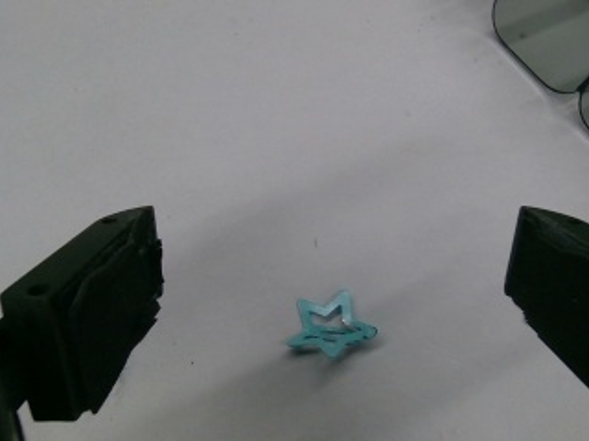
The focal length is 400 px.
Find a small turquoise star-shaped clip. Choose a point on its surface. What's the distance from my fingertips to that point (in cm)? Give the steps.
Where the fingertips would meet: pixel (343, 243), depth ≈ 11.2 cm
Small turquoise star-shaped clip: pixel (332, 326), depth ≈ 14.4 cm
Forward = object depth - fingertip depth = 14.4 - 11.2 = 3.2 cm
Right of the fingertips ≈ -0.1 cm
Down from the fingertips ≈ 3.2 cm
Straight-line distance = √(forward² + right² + down²) = √(3.2² + (-0.1)² + 3.2²) = 4.5 cm
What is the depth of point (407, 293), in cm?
14.9
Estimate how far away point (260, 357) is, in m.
0.142
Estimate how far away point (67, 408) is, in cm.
6.6
